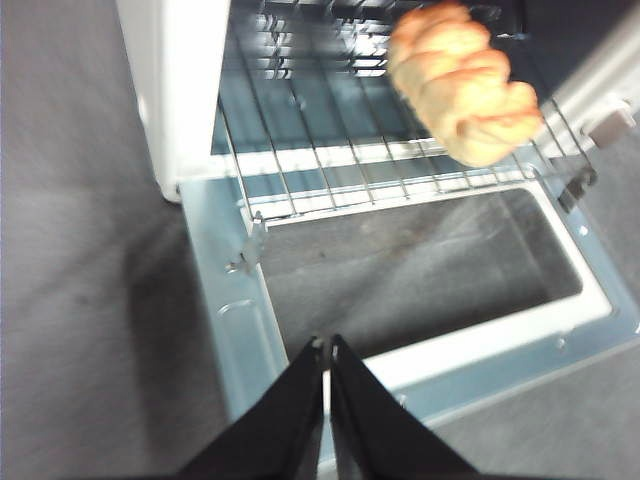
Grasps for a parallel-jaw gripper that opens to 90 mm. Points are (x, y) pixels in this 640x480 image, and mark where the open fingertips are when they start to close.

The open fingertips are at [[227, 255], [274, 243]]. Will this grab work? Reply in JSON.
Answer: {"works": true}

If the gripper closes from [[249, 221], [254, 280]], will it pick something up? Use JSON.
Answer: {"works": false, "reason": "blocked"}

